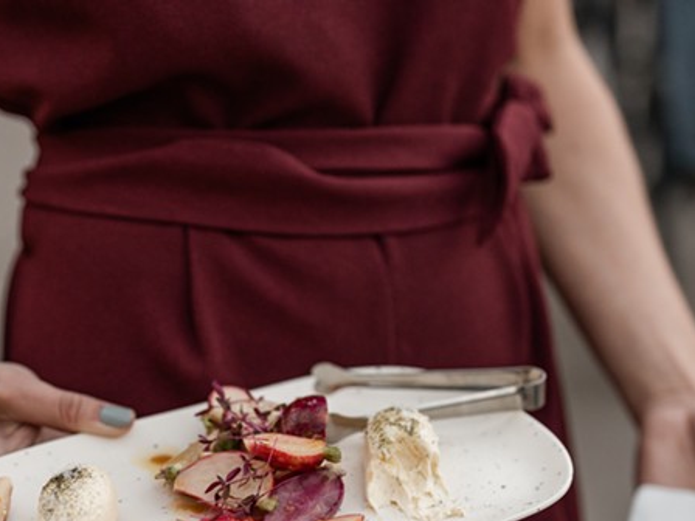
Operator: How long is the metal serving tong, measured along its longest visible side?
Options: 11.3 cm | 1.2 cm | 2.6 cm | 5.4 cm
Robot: 11.3 cm
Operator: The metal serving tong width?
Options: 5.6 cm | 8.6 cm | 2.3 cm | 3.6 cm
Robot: 2.3 cm
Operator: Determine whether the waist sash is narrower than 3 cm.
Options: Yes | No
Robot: No
